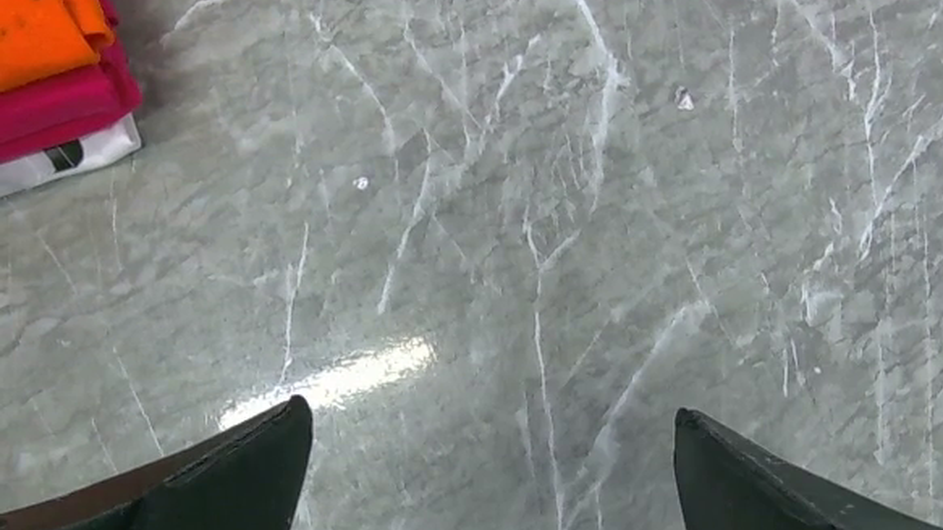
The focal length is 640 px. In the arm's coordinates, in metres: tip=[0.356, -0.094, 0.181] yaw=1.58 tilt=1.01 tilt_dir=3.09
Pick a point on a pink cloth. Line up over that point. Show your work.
Pink cloth: at (55, 110)
Going straight down, the gripper lands at: (472, 421)
Error right in the image ≈ -0.179 m
Error up in the image ≈ 0.126 m
Image right, in the arm's axes = (cos(yaw), sin(yaw)) = (cos(1.58), sin(1.58)) = (-0.009, 1.000)
Image up, in the arm's axes = (-sin(yaw), cos(yaw)) = (-1.000, -0.009)
Move = error right × image right + error up × image up = -0.179 × (-0.009, 1.000) + 0.126 × (-1.000, -0.009) = (-0.124, -0.180) m
Goal = tip + move = (0.356, -0.094) + (-0.124, -0.180) = (0.232, -0.274) m
Distance to move = √((-0.124)² + (-0.180)²) = 0.219 m
Lined up before moving (within 0.02 m)? 0.219 ≥ 0.02, so no
